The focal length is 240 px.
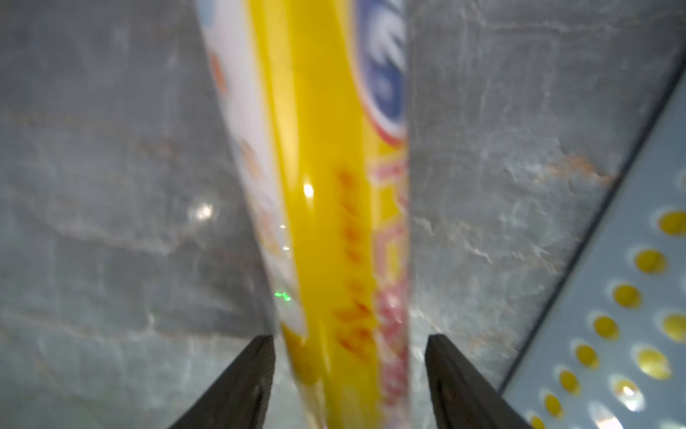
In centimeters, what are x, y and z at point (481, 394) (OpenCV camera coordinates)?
(3.6, 4.6, 6.4)

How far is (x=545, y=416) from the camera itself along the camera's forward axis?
11.4cm

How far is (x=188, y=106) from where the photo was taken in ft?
0.227

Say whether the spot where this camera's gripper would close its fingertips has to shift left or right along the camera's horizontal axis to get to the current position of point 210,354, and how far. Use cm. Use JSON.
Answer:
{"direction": "left", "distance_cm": 5.6}

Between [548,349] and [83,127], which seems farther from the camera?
[548,349]

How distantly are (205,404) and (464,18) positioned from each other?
0.126 m

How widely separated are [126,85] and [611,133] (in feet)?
0.547

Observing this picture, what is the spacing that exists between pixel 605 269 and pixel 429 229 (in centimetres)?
7.6

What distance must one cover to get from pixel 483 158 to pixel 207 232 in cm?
10.2

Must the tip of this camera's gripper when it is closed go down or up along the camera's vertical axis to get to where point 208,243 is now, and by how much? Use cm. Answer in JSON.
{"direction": "up", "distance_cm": 4.0}

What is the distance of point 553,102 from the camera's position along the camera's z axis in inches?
3.40

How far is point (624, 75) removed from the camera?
87 mm

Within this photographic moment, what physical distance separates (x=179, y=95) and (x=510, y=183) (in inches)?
4.62

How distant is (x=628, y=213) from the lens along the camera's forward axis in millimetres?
97

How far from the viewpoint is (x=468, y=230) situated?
0.326 feet

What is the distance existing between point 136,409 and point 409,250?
0.134 m

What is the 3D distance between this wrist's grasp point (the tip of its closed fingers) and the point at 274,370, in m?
0.034

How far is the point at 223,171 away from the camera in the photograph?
0.077 meters

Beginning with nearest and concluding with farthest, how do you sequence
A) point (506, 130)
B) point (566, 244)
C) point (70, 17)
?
point (70, 17) < point (506, 130) < point (566, 244)

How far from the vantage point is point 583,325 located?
4.07 inches

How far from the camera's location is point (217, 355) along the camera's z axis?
10.1cm

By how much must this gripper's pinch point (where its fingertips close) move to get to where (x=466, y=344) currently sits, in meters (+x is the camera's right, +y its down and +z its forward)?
(0.062, 0.013, 0.028)

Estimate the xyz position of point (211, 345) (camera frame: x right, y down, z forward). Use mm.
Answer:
(-55, 52, 99)

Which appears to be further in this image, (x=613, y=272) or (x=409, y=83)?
(x=613, y=272)

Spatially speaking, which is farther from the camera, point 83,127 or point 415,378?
point 415,378

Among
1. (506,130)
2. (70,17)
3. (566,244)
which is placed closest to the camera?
(70,17)

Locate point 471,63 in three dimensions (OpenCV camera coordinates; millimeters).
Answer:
(41, -45, 77)
